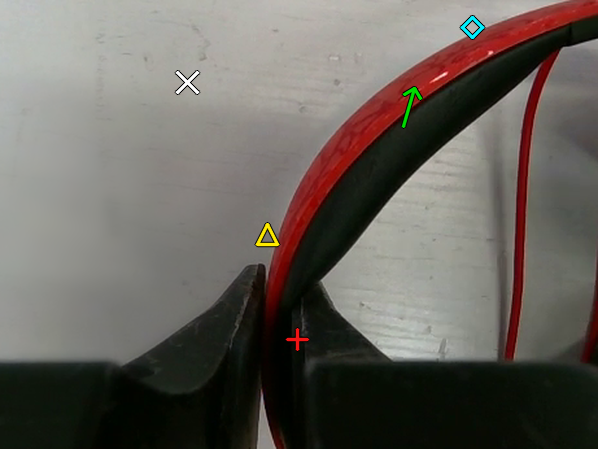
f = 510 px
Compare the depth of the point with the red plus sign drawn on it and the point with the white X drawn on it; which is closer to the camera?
the point with the red plus sign drawn on it
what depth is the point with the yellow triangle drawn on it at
16.8 cm
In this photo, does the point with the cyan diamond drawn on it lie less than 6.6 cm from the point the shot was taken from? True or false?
false
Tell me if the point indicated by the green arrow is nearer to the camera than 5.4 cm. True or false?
false
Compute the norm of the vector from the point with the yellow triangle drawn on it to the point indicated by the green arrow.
8.0 cm
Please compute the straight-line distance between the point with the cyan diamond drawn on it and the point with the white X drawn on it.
9.4 cm
